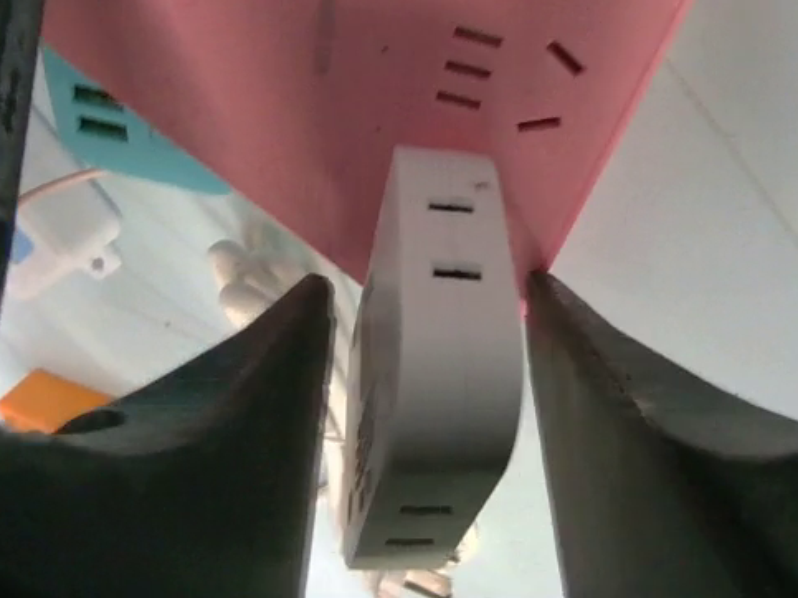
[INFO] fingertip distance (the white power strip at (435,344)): 0.053m
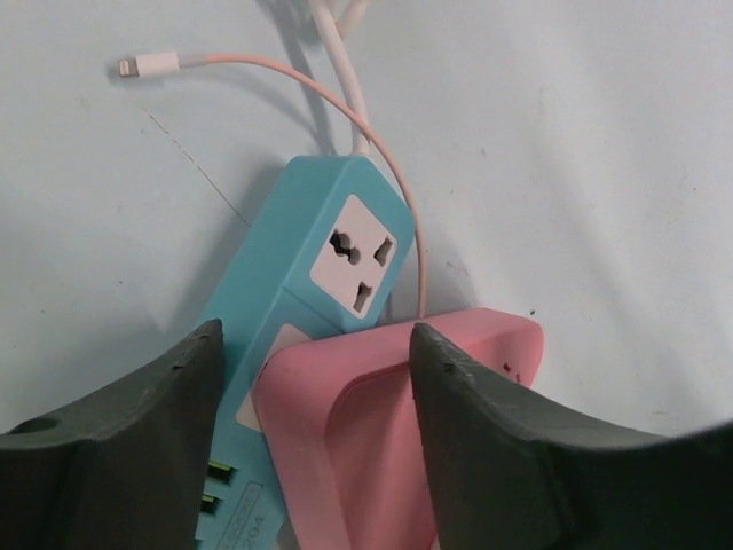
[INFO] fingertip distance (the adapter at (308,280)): 0.027m
